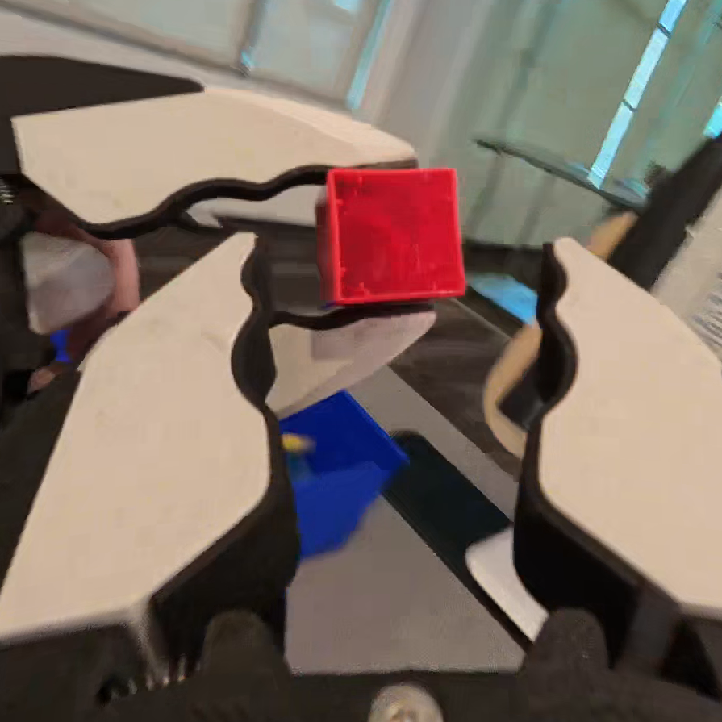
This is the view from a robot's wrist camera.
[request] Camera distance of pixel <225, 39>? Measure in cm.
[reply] Approximately 292.1 centimetres.
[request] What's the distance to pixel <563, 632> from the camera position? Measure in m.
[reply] Approximately 0.062 metres.
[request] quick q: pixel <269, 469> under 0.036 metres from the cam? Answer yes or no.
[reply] No.
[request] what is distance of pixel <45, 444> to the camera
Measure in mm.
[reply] Approximately 86 millimetres.
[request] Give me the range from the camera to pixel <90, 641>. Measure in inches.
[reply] Approximately 2.6 inches.
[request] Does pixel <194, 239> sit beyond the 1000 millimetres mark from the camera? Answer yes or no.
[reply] Yes.
